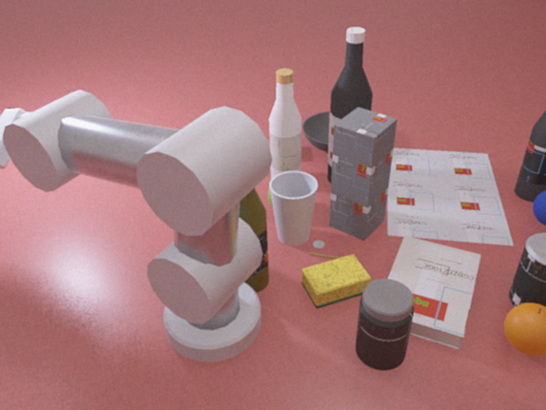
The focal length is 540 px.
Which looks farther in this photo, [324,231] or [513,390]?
[324,231]

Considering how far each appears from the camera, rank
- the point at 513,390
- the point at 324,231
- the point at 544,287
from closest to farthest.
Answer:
the point at 513,390 < the point at 544,287 < the point at 324,231

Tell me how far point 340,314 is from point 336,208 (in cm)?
20.5

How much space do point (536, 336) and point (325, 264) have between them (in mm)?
307

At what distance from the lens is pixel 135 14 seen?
196.3 cm

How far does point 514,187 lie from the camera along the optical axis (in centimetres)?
104.2

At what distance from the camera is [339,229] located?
961mm

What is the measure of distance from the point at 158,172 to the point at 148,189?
0.117ft

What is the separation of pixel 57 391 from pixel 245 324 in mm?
262

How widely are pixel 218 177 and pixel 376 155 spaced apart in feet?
1.176

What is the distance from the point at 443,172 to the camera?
1.101 meters

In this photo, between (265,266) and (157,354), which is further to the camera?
(265,266)

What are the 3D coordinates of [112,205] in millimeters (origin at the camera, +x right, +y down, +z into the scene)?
(-310, 1, 1041)

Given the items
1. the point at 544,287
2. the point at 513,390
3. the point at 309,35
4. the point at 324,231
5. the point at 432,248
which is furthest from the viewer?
the point at 309,35

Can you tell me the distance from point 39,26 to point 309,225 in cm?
146.3

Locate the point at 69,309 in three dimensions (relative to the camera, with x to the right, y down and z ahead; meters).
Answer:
(-0.313, 0.161, 0.830)

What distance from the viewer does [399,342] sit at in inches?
27.17

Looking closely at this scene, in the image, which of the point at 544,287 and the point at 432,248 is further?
the point at 432,248

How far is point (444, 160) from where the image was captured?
1136 millimetres

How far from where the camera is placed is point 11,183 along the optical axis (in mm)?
1111

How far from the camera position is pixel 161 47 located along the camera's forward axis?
1694 millimetres

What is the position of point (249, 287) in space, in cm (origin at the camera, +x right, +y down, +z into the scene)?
(-3.5, 12.3, 81.0)

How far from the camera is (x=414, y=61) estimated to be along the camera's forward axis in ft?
5.091
